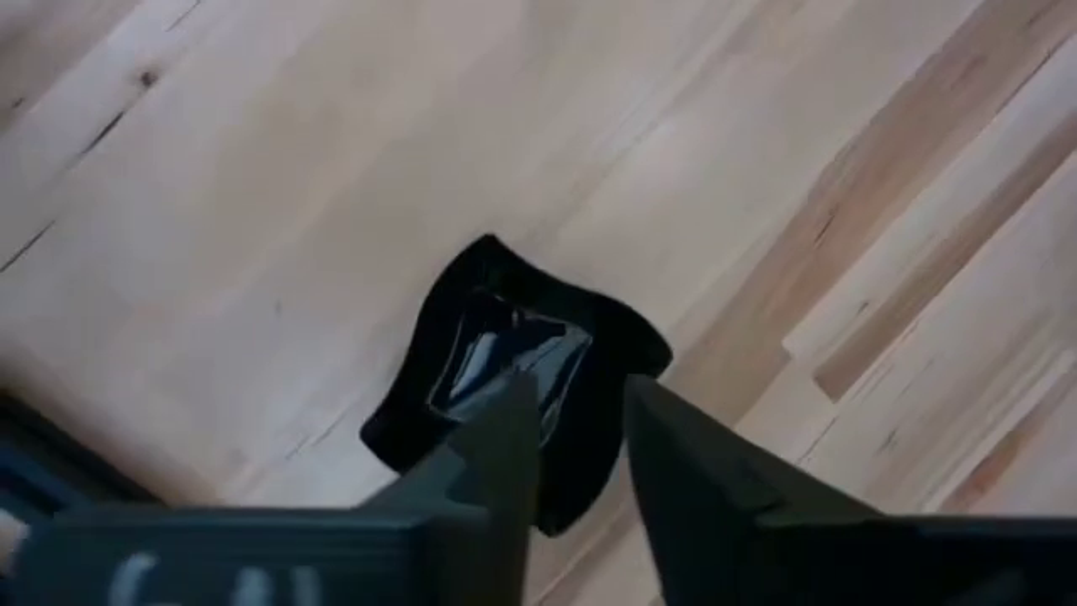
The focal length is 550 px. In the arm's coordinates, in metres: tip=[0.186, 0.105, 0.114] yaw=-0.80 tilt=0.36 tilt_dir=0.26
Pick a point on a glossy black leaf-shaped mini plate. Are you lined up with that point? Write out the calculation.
Glossy black leaf-shaped mini plate: at (510, 322)
Spot straight below the gripper: (528, 353)
Error right in the picture ~ -0.007 m
Error up in the picture ~ 0.011 m
Picture right, in the arm's axes = (cos(yaw), sin(yaw)) = (cos(-0.80), sin(-0.80)) = (0.697, -0.717)
Picture up, in the arm's axes = (-sin(yaw), cos(yaw)) = (0.717, 0.697)
Move = error right * picture right + error up * picture up = -0.007 * (0.697, -0.717) + 0.011 * (0.717, 0.697) = (0.003, 0.013) m
Target = tip + move = (0.186, 0.105) + (0.003, 0.013) = (0.189, 0.118) m
Distance to move = sqrt(0.003**2 + 0.013**2) = 0.013 m
Lined up (within 0.02 m)? 0.013 < 0.02, so yes
